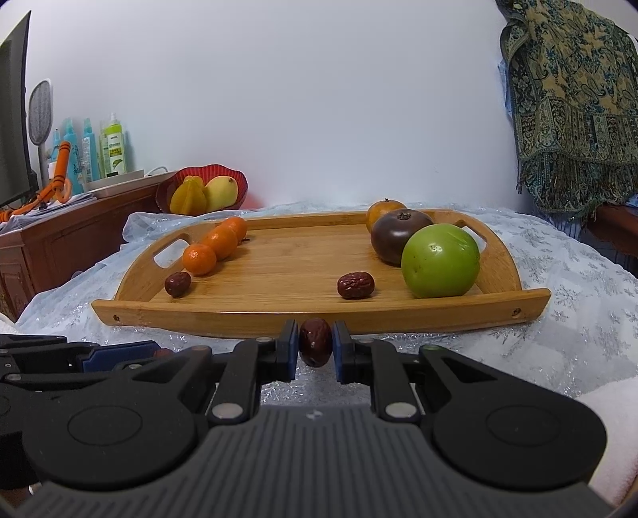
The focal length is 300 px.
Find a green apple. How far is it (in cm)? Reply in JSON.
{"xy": [442, 256], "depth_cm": 18.5}
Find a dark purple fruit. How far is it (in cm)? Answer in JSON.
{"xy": [395, 227], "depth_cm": 26.9}
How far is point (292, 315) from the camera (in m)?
0.189
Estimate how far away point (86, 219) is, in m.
0.424
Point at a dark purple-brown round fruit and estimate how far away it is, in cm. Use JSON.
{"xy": [178, 283], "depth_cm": 25.1}
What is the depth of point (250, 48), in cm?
63.5
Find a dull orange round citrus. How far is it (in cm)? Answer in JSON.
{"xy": [198, 258], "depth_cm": 28.6}
